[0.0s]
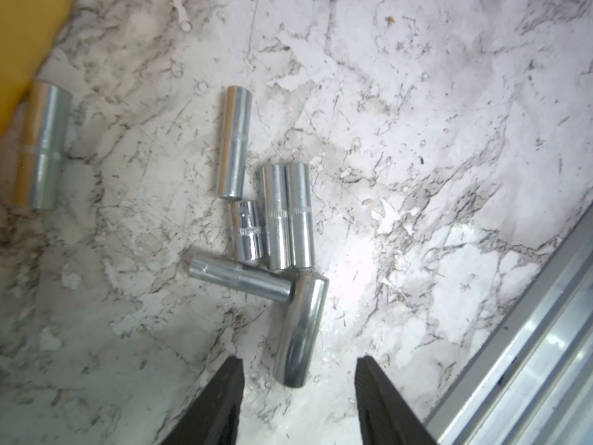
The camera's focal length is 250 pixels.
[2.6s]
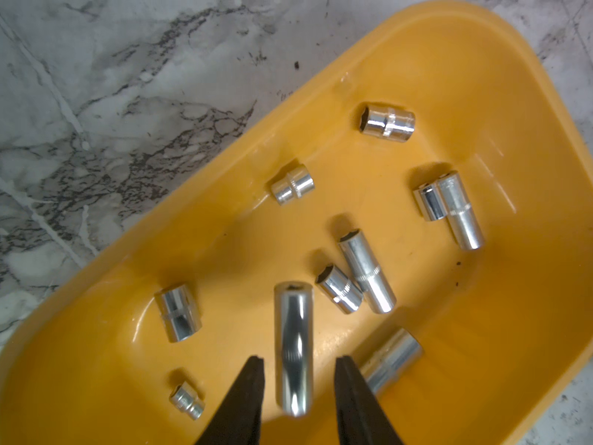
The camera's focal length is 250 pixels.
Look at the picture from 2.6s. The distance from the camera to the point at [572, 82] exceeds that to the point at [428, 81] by 4.4 centimeters.
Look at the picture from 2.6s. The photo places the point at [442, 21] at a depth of 10.0 centimeters.
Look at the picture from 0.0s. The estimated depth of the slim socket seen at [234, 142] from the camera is 10.8 centimeters.
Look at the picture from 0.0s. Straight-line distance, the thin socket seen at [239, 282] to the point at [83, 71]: 10.5 centimeters.
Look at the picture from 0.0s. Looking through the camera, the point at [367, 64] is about 13.3 centimeters away.
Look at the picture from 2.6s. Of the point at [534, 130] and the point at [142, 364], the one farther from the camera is the point at [142, 364].
